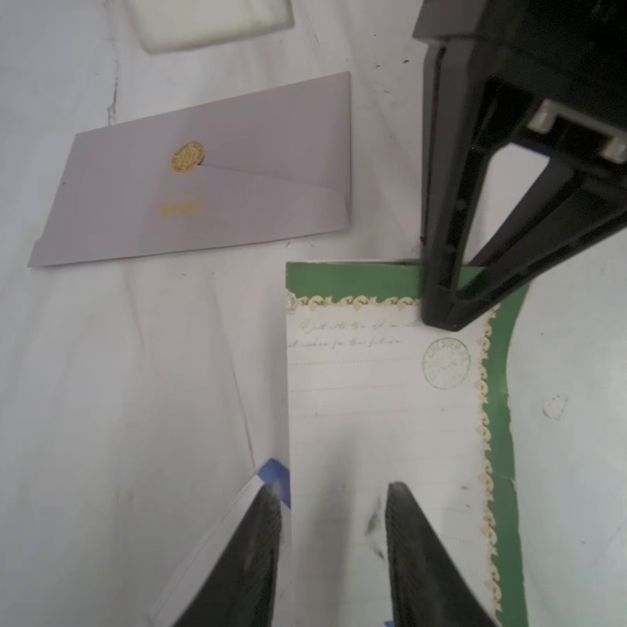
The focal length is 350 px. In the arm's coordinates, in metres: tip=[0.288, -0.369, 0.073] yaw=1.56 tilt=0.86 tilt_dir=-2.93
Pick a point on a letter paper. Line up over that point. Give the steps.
Letter paper: pixel (380, 406)
Going straight down, the gripper lands at: (360, 490)
Error right in the picture ≈ 0.010 m
Error up in the picture ≈ 0.027 m
Picture right, in the arm's axes = (cos(yaw), sin(yaw)) = (cos(1.56), sin(1.56)) = (0.011, 1.000)
Picture up, in the arm's axes = (-sin(yaw), cos(yaw)) = (-1.000, 0.011)
Move = error right * picture right + error up * picture up = 0.010 * (0.011, 1.000) + 0.027 * (-1.000, 0.011) = (-0.027, 0.010) m
Target = tip + move = (0.288, -0.369) + (-0.027, 0.010) = (0.261, -0.359) m
Length of the move = sqrt((-0.027)^2 + 0.010^2) = 0.029 m
Lined up to begin with (within 0.02 m)? 0.029 >= 0.02, so no
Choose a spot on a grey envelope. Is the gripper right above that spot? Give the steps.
Grey envelope: pixel (196, 174)
Going straight down, the gripper lands at: (360, 490)
Error right in the picture ≈ -0.107 m
Error up in the picture ≈ 0.171 m
Picture right, in the arm's axes = (cos(yaw), sin(yaw)) = (cos(1.56), sin(1.56)) = (0.011, 1.000)
Picture up, in the arm's axes = (-sin(yaw), cos(yaw)) = (-1.000, 0.011)
Move = error right * picture right + error up * picture up = -0.107 * (0.011, 1.000) + 0.171 * (-1.000, 0.011) = (-0.172, -0.105) m
Target = tip + move = (0.288, -0.369) + (-0.172, -0.105) = (0.116, -0.474) m
Length of the move = sqrt((-0.172)^2 + (-0.105)^2) = 0.202 m
Lined up (within 0.02 m)? 0.202 >= 0.02, so no
